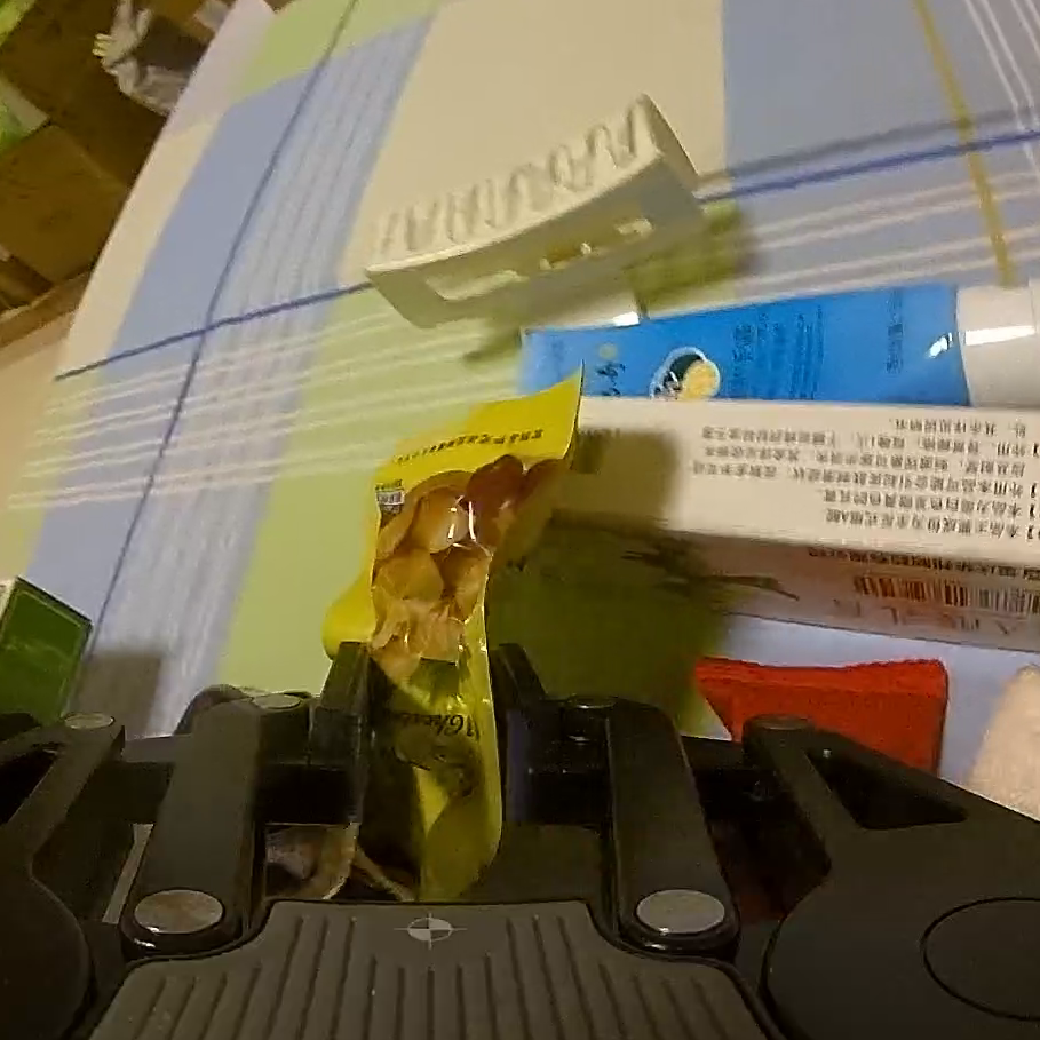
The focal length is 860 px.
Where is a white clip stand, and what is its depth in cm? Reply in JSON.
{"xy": [516, 244], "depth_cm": 20.4}
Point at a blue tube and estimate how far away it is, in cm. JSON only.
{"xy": [878, 342], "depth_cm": 15.2}
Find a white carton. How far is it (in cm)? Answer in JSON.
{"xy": [922, 523], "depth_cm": 11.4}
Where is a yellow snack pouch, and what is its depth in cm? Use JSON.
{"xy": [465, 497], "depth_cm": 13.3}
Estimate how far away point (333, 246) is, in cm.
31.9
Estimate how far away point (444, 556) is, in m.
0.129
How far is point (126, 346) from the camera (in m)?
0.383
